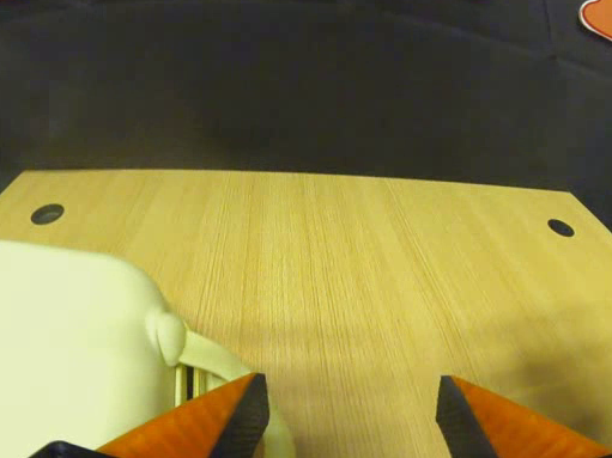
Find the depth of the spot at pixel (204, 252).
Close to 0.472 metres.
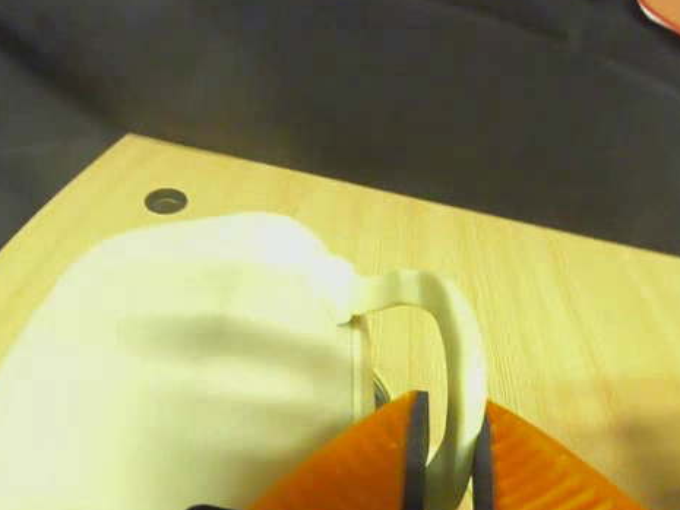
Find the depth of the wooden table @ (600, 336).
Close to 0.549 metres.
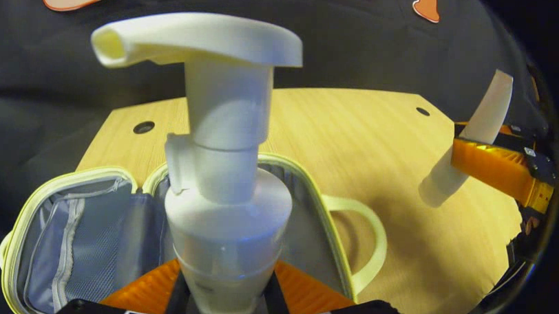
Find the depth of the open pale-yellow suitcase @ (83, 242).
Close to 0.200 metres.
